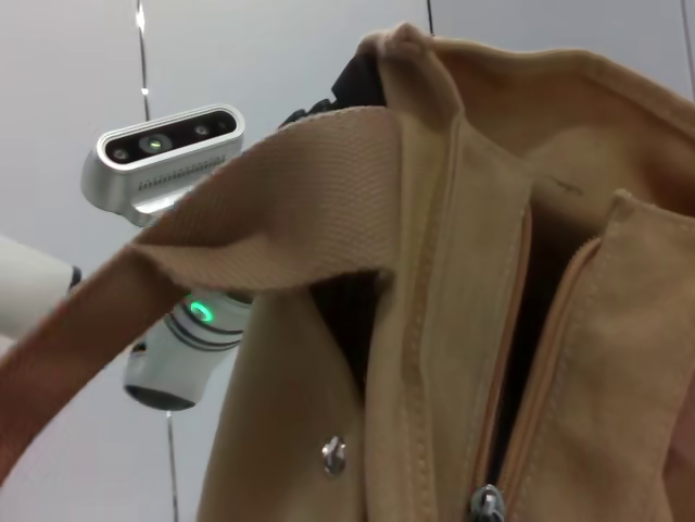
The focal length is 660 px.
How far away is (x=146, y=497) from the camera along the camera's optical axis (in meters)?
0.794

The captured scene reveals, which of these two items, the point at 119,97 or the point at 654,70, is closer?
the point at 654,70

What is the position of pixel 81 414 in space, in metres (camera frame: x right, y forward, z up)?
(-0.312, 0.760, -0.175)

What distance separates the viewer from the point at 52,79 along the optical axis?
80.9 cm

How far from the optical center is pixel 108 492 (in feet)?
2.557

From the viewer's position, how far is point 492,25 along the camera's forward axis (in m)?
0.785

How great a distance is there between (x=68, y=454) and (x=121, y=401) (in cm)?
7.8

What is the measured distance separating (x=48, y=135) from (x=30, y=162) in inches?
1.54

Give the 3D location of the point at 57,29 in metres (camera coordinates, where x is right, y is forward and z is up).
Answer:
(-0.363, 0.811, 0.283)

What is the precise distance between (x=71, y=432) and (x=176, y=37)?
48.5cm

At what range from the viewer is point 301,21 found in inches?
33.82

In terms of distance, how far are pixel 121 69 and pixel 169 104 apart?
8.2 cm

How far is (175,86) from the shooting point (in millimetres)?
822

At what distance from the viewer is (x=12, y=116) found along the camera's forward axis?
0.792 metres

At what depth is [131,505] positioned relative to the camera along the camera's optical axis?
0.787m

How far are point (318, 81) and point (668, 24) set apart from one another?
0.433 meters

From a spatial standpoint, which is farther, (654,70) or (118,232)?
(118,232)

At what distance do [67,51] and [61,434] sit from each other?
458 millimetres

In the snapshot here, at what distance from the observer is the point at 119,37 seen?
83.2 cm

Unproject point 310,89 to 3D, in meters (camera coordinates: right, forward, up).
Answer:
(-0.058, 0.863, 0.225)

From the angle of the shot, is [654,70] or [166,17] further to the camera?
[166,17]
